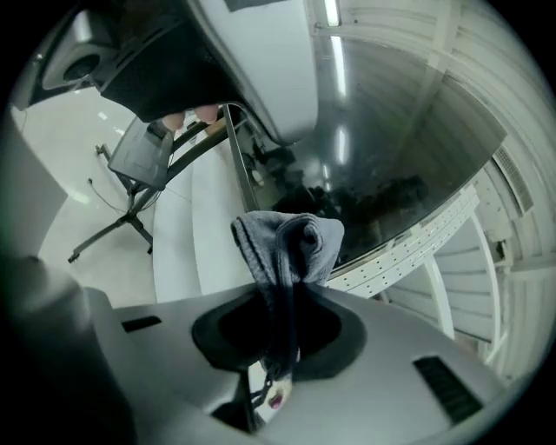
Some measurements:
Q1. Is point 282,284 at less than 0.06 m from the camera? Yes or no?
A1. No.

